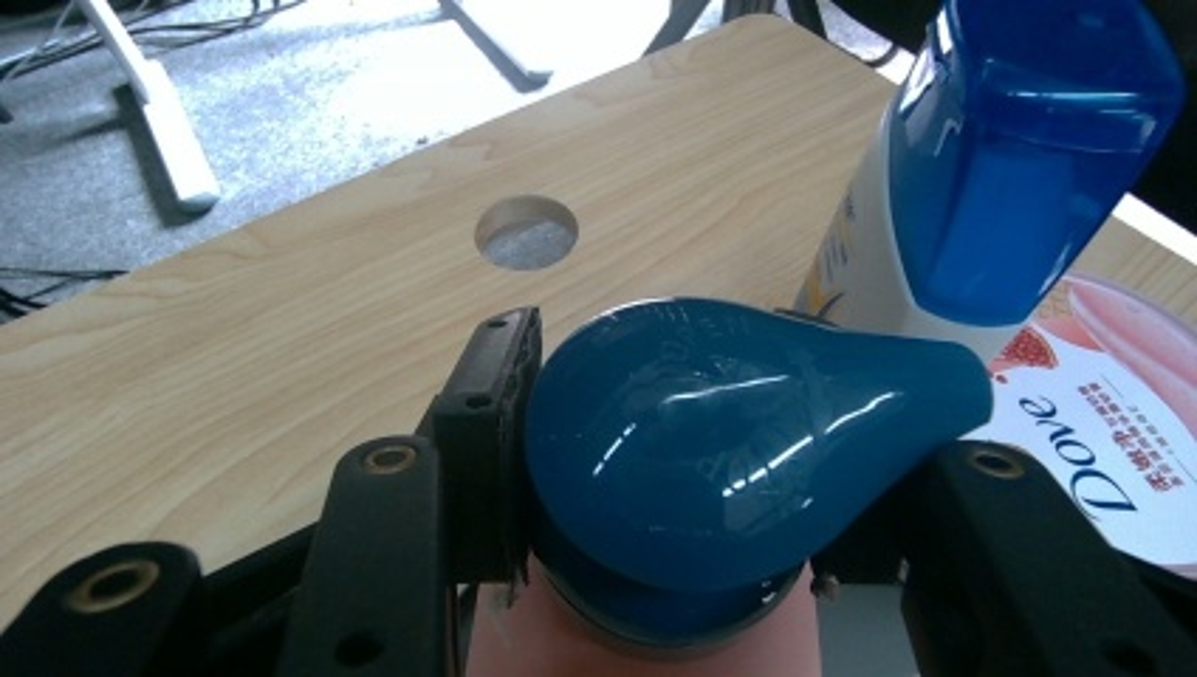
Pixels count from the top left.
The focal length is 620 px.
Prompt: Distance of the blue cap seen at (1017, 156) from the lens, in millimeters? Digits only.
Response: 89

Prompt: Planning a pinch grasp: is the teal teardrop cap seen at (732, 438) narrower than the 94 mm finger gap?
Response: yes

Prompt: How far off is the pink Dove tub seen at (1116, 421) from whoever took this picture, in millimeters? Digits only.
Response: 163

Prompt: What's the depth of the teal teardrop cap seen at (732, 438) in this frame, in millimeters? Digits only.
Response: 71

